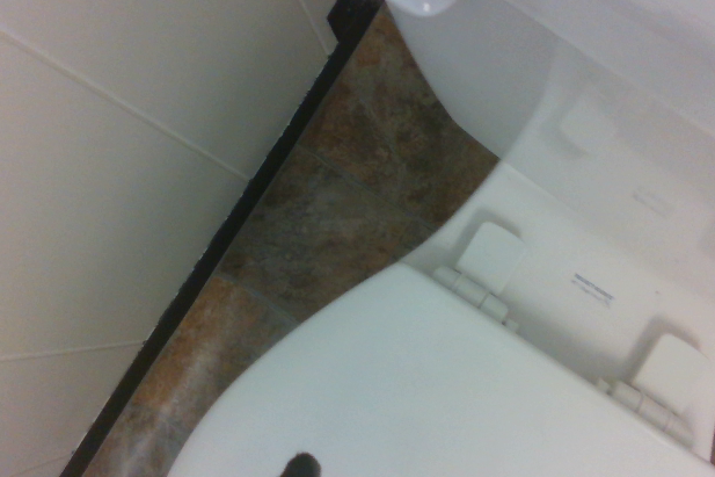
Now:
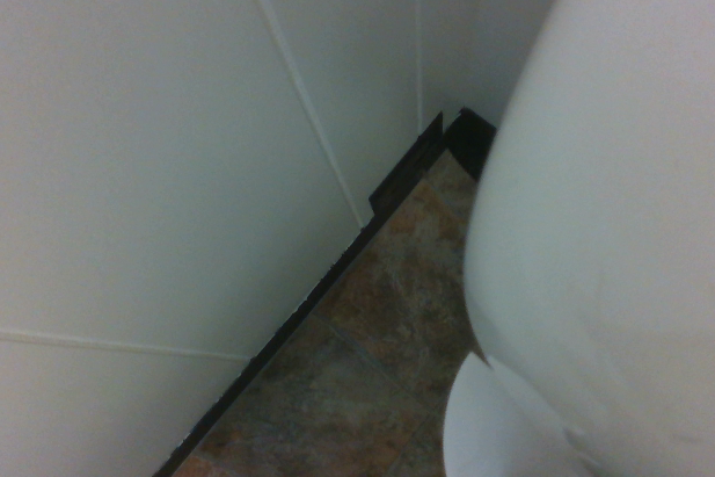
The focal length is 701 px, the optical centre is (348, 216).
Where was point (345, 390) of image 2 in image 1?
[338, 210]
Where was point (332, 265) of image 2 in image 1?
[308, 93]
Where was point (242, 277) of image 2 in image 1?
[222, 73]
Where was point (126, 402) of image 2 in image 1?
[142, 179]
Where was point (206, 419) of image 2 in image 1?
[220, 241]
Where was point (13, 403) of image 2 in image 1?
[49, 133]
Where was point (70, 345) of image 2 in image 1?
[84, 86]
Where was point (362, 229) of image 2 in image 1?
[328, 56]
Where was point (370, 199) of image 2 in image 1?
[328, 19]
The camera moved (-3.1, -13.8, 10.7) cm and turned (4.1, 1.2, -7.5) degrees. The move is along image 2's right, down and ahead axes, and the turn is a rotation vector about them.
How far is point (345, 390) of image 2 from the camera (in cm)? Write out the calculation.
Same point in image 1: (338, 210)
Lens distortion: small
Corrected for the turn = (338, 210) rotated by (-4.1, -1.2, 7.5) degrees = (321, 258)
Parallax in y = 258 - 390 = -132 px
Pixels from centre = 258 - 216 = 42 px
Depth = (focal length * move down - pixels from centre * move ahead) / parallax = (701 * (-13.8) - 42 * 10.7) / (-132) = (-9673.8 - 449.4) / (-132) = -10123.2 / (-132) = 76.7 cm
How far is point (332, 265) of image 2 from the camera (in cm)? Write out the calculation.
Same point in image 1: (308, 93)
Lens distortion: small
Corrected for the turn = (308, 93) rotated by (-4.1, -1.2, 7.5) degrees = (307, 139)
Parallax in y = 139 - 265 = -126 px
Pixels from centre = 139 - 216 = -77 px
Depth = (focal length * move down - pixels from centre * move ahead) / parallax = (701 * (-13.8) - (-77) * 10.7) / (-126) = (-9673.8 - (-823.9)) / (-126) = -8849.9 / (-126) = 70.2 cm
